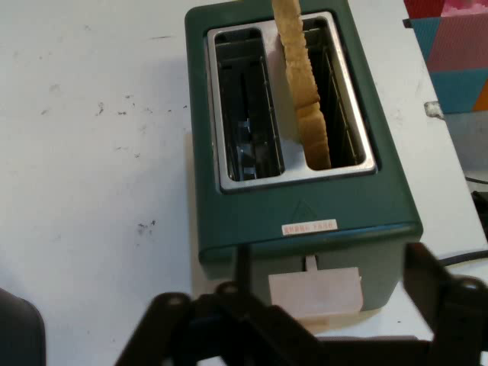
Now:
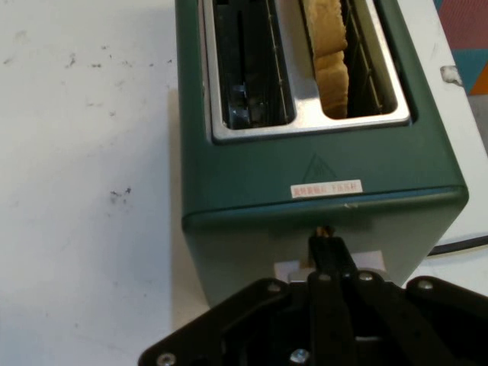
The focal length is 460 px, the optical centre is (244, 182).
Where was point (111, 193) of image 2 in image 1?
[139, 225]
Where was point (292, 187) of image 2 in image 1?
[283, 226]
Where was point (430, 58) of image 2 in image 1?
[415, 95]
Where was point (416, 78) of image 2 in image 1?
[381, 133]
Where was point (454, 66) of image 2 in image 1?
[436, 102]
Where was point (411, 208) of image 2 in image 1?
[376, 240]
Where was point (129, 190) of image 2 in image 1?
[154, 222]
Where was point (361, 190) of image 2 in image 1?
[336, 227]
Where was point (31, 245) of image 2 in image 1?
[72, 272]
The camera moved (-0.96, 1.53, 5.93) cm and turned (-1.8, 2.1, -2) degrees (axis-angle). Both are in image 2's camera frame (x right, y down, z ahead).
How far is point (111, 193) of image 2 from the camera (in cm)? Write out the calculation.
In image 1: (139, 225)
Lens distortion: small
Without the rotation = (139, 225) rotated by (1.8, -2.1, 2) degrees = (120, 207)
Parallax in y = 207 - 193 = 14 px
Pixels from centre = 207 - 182 = 25 px
Depth = (focal length · move down - pixels from centre · move ahead) / parallax = (460 · 1.53 - 25 · 5.93) / 14 = (703.8 - 148.25) / 14 = 555.55 / 14 = 39.7 cm
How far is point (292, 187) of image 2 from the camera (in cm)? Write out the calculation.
In image 1: (283, 226)
Lens distortion: small
Without the rotation = (283, 226) rotated by (1.8, -2.1, 2) degrees = (265, 212)
Parallax in x = 265 - 292 = -27 px
Pixels from centre = 265 - 244 = 21 px
Depth = (focal length · move right - pixels from centre · move ahead) / parallax = (460 · (-0.96) - 21 · 5.93) / (-27) = (-441.6 - 124.53) / (-27) = -566.13 / (-27) = 21.0 cm
